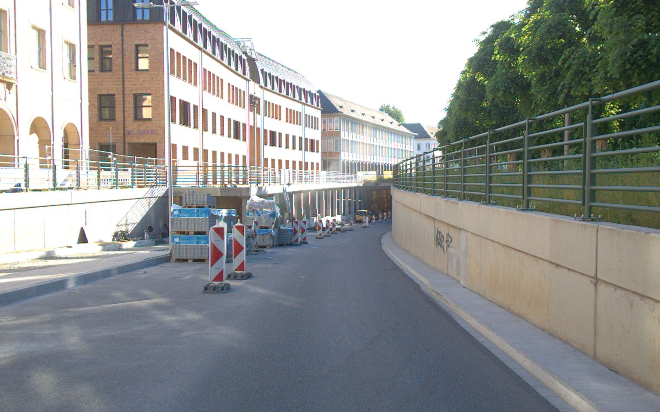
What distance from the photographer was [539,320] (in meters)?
7.44

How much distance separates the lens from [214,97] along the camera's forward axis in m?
62.1

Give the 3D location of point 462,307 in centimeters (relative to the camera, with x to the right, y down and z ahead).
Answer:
(199, 145, 910)

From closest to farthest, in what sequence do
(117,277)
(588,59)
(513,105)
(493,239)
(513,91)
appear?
1. (493,239)
2. (117,277)
3. (588,59)
4. (513,91)
5. (513,105)

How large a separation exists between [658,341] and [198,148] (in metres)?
54.8

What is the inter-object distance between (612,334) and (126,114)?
1889 inches

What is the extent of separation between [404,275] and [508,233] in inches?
248

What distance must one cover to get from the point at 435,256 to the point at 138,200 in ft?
69.1

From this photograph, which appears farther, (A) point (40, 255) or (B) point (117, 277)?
(A) point (40, 255)

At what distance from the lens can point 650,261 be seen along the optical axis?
4.86 m

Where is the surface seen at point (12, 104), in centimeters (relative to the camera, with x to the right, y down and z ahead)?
(-1526, -463, 2902)

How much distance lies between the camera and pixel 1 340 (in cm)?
698

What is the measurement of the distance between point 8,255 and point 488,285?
16.1 m

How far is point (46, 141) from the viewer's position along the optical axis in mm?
33040

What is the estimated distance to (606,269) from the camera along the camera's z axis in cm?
563

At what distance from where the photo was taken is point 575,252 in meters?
6.31

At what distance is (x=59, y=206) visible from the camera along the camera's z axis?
941 inches

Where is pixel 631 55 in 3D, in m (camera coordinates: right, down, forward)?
(7.80, -3.73, 15.60)

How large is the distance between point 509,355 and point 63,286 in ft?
28.4

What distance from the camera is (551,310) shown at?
702cm

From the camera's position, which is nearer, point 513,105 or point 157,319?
point 157,319

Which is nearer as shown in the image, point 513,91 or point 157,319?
point 157,319

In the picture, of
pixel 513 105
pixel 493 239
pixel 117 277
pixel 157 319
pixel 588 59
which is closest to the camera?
pixel 157 319
